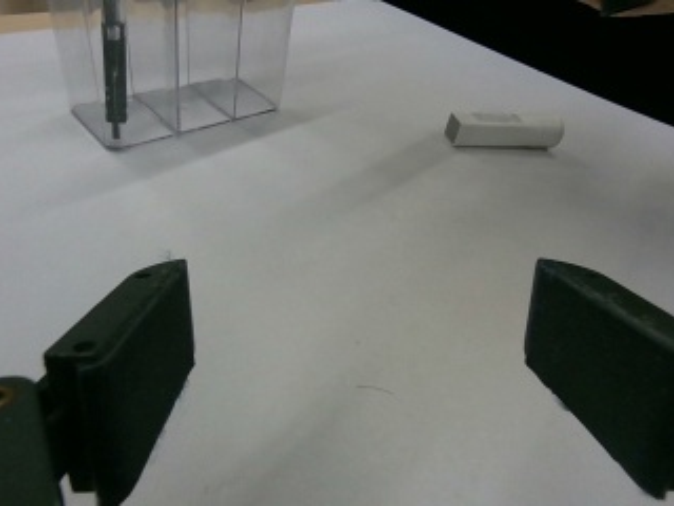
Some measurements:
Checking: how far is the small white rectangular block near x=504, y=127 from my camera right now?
33.8 cm

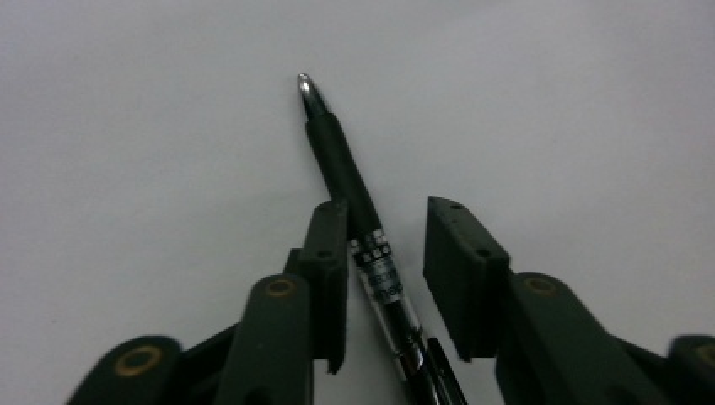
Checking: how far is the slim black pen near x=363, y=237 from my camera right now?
10.9 cm

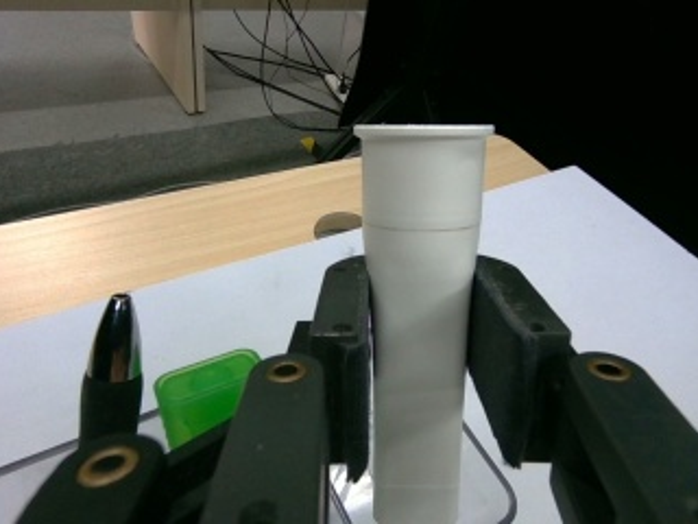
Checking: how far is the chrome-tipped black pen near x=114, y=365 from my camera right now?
9.5 cm

